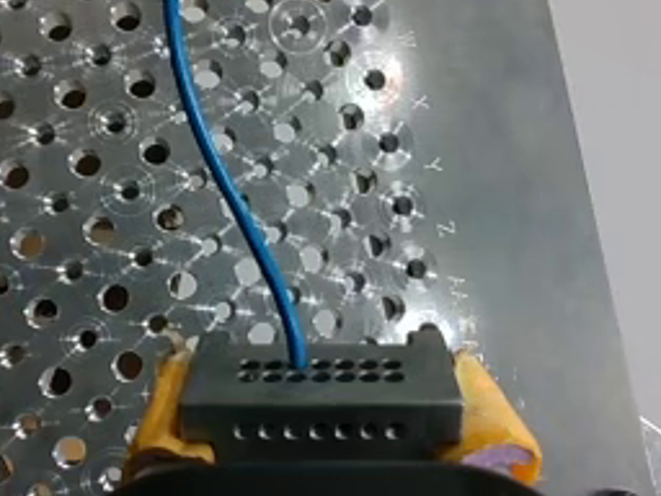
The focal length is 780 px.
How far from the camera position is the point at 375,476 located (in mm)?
77

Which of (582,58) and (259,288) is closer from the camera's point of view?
(259,288)

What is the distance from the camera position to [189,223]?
0.228 m

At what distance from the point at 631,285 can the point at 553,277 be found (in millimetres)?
34

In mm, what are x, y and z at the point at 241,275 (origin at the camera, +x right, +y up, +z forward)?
(-26, -8, 229)

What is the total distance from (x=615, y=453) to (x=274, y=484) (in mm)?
200

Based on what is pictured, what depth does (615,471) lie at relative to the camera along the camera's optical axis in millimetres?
246

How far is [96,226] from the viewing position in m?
0.225

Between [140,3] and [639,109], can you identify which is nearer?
[140,3]

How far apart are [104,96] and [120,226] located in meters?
0.038

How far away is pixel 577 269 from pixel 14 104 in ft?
0.584

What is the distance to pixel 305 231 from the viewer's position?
23.4 cm

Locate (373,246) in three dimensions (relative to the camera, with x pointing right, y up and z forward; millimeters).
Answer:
(13, 0, 238)

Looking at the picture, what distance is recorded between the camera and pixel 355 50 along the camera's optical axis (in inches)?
9.55

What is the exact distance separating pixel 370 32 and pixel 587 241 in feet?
0.313

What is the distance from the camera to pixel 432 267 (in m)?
0.241

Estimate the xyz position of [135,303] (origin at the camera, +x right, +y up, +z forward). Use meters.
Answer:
(-0.056, -0.016, 0.223)

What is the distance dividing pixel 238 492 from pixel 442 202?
17.8 cm

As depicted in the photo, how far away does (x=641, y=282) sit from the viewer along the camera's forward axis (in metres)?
0.265

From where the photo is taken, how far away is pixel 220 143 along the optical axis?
23.4 centimetres
